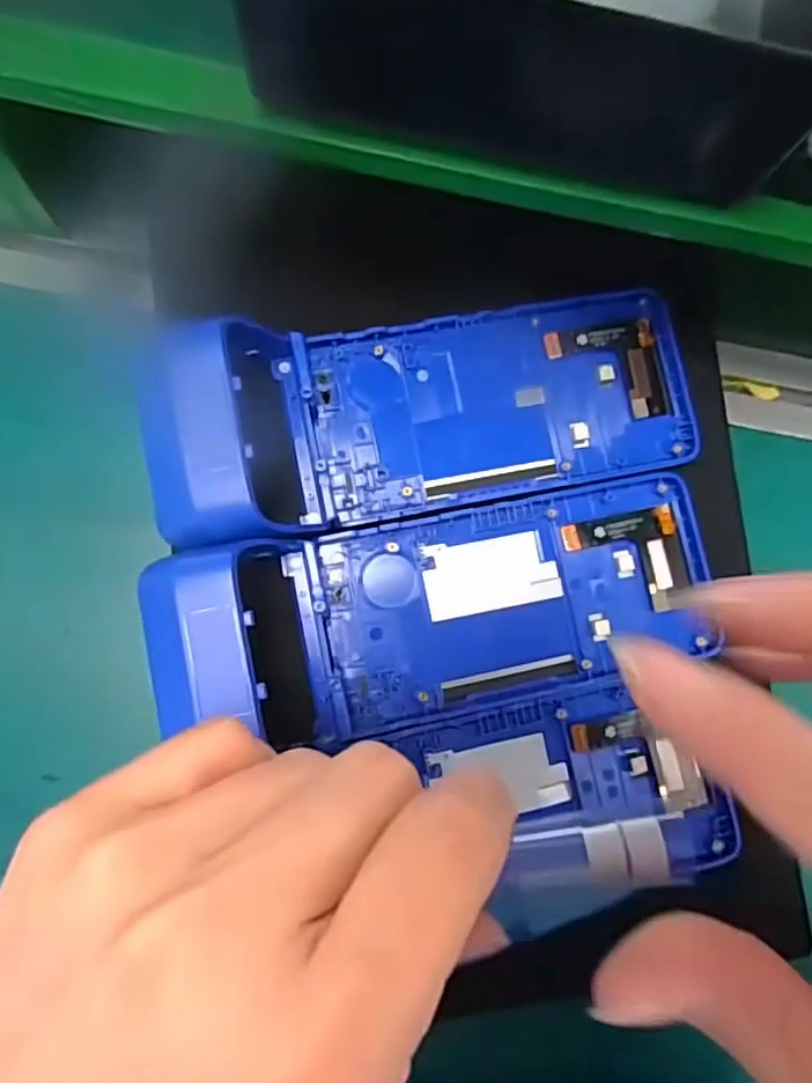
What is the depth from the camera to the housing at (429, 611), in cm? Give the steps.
Opposite edges: (150, 666), (708, 574)
Real size across the view ≈ 22.9 cm
Apparent size = √((708 - 150)² + (666 - 574)²) = 566 px
Focal length ≈ 680 px
Distance from the camera = focal length · real size / apparent size = 680 · 22.9 / 566 = 27.5 cm
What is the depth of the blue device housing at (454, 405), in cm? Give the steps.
Opposite edges: (144, 444), (688, 384)
Real size across the view ≈ 22.8 cm
Apparent size = √((688 - 144)² + (444 - 384)²) = 547 px
Distance from the camera = focal length · real size / apparent size = 680 · 22.8 / 547 = 28.3 cm
